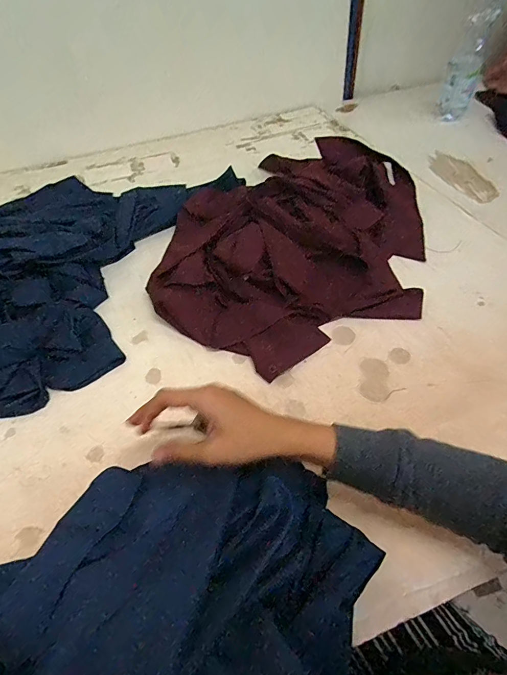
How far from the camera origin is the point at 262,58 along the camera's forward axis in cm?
125.5

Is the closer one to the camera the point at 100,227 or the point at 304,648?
the point at 304,648

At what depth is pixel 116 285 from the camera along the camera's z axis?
2.290 feet

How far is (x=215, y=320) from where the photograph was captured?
0.599m

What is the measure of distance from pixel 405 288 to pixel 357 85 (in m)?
1.138

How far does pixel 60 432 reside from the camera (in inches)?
20.10

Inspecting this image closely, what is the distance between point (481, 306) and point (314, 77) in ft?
3.189

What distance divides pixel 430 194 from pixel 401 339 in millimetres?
404

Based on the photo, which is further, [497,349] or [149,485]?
[497,349]

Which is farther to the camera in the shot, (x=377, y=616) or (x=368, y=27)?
(x=368, y=27)

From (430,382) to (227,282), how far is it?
1.092 feet

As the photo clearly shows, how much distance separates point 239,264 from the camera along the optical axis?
2.018ft

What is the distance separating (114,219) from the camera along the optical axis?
774 millimetres

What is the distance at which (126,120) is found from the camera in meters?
1.095

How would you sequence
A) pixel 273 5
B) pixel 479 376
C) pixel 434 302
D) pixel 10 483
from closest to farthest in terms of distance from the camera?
pixel 10 483 < pixel 479 376 < pixel 434 302 < pixel 273 5

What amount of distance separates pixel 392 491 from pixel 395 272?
1.324 feet

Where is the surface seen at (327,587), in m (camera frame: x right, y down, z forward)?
(0.069, 0.232, 0.360)

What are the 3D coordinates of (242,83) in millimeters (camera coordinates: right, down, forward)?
(-39, -869, 1328)

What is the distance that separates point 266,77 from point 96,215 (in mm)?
878

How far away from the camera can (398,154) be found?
1465 millimetres

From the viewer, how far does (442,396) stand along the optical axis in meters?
0.517

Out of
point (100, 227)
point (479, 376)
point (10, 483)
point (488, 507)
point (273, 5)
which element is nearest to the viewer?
point (488, 507)

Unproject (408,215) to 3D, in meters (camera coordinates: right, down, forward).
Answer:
(0.295, -0.232, 0.737)
